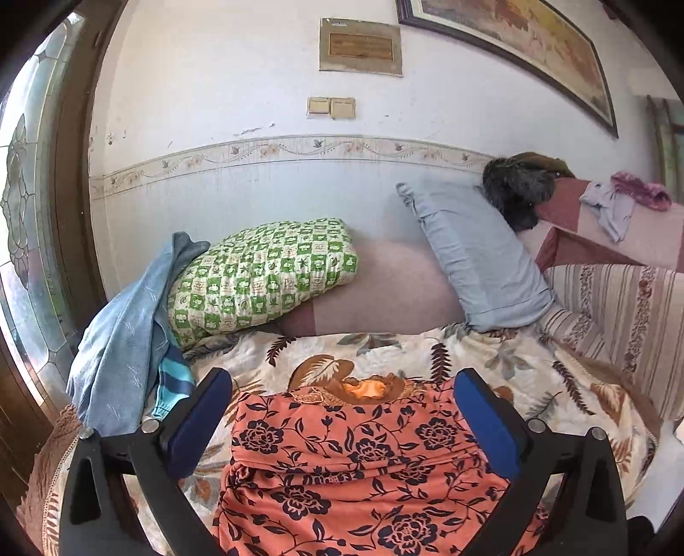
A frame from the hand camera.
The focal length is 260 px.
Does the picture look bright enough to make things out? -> Yes, the room is well lit and the main objects are easy to make out.
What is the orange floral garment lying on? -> It is lying on a cream blanket with a leaf pattern.
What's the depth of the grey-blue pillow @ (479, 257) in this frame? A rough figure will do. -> approx. 0.68 meters
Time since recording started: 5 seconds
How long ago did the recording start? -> The recording started 5 seconds ago.
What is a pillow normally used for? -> A pillow is normally used to support the head or body while resting.
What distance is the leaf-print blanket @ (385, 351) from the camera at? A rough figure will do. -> approx. 0.63 meters
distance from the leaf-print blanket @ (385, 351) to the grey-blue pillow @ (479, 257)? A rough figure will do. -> approx. 0.39 meters
